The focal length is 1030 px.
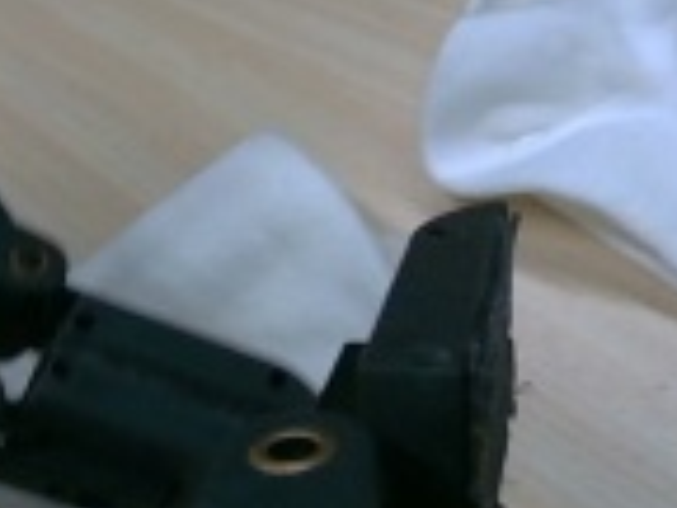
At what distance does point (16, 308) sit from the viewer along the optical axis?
15.1 cm

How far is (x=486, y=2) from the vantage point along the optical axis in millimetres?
234

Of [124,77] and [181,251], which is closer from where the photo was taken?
[181,251]

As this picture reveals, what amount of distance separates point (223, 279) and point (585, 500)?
0.280 feet

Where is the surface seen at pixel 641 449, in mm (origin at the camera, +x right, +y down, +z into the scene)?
(53, 34, 174)

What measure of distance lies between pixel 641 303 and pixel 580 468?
0.121 ft

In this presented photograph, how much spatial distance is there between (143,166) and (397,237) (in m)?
0.071

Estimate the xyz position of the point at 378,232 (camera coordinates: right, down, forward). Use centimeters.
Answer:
(0.9, -0.5, 22.4)

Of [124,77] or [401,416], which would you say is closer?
[401,416]

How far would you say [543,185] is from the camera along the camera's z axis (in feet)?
0.670

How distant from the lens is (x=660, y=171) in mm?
195

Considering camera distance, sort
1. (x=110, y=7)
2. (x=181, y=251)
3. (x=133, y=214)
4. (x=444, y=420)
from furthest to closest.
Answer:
(x=110, y=7) > (x=133, y=214) > (x=181, y=251) > (x=444, y=420)

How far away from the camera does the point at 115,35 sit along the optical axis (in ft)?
0.978

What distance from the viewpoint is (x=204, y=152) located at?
0.841ft

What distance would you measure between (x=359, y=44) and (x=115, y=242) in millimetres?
81

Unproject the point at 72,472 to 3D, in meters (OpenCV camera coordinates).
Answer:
(-0.034, 0.029, 0.147)

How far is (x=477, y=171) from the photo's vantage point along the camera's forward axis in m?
0.215

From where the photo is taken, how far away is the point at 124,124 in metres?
0.271

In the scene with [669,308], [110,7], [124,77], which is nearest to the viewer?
[669,308]

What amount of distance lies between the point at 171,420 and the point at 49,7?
0.678 ft

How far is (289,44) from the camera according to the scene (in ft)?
0.907

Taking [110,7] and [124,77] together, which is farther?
[110,7]

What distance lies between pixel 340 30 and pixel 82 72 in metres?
0.070
